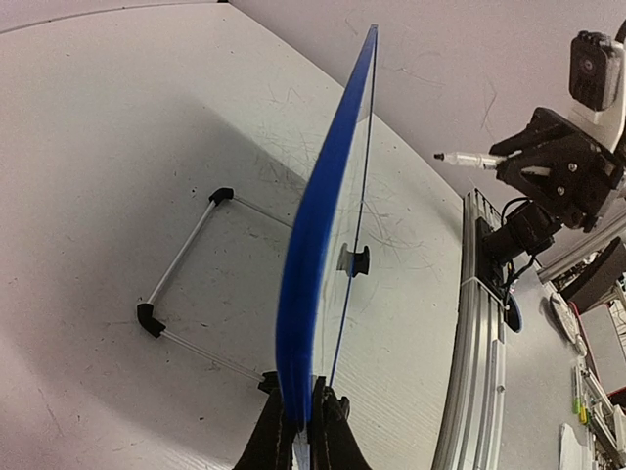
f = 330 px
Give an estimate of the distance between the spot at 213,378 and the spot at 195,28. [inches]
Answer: About 21.5 in.
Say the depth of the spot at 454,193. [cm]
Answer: About 67.0 cm.
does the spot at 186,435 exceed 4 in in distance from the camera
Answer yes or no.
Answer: Yes.
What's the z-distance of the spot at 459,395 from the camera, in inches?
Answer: About 12.7 in.
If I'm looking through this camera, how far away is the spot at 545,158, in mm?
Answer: About 181 mm.
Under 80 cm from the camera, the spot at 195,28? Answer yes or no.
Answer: Yes.
